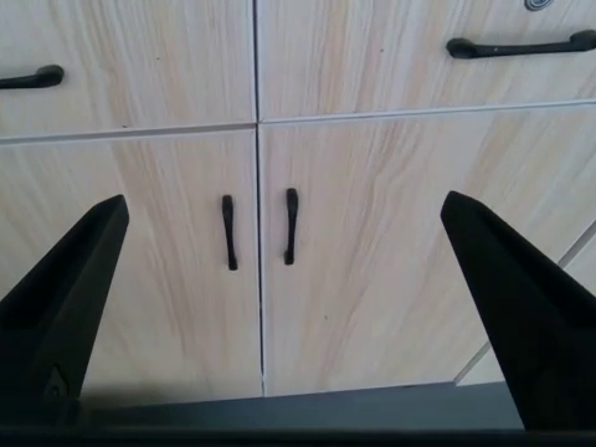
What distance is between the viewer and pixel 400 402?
96.3cm

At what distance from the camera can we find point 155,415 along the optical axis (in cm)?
89.9

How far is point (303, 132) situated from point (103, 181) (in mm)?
210

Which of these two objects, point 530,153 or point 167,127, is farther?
point 530,153

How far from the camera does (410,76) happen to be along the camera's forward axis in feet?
1.215

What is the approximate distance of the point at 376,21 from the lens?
1.081 feet

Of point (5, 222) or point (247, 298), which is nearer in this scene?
point (5, 222)

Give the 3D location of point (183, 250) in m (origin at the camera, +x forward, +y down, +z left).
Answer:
(0.498, 0.033, 0.145)

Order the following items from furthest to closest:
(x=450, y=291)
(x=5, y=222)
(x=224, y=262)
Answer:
(x=450, y=291), (x=224, y=262), (x=5, y=222)

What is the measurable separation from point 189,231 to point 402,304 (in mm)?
390

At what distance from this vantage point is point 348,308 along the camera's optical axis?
2.210 feet

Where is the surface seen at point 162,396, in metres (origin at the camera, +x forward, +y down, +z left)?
(0.871, 0.384, 0.301)

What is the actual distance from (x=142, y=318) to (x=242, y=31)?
1.528ft

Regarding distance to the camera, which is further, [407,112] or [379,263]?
[379,263]

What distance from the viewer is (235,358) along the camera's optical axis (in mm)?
766

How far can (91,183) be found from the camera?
0.397 metres

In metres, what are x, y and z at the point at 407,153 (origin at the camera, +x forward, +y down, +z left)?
(0.438, -0.074, -0.114)

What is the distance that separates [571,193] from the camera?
52.3 cm

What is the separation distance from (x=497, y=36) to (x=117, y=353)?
0.700 m

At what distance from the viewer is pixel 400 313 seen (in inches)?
27.98

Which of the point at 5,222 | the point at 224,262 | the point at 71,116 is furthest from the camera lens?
the point at 224,262

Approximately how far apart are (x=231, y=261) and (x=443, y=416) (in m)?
0.718

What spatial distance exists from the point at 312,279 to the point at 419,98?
300 mm
